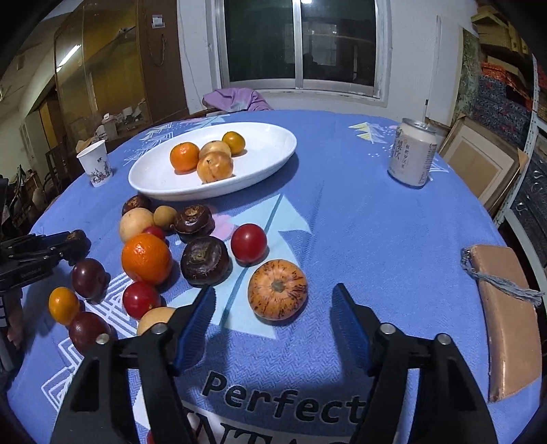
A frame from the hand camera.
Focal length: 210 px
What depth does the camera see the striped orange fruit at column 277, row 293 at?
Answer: 12.3 centimetres.
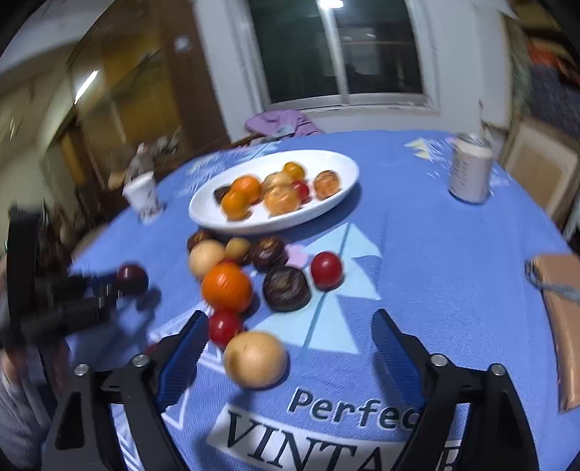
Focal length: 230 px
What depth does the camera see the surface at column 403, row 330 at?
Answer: 14.9 centimetres.
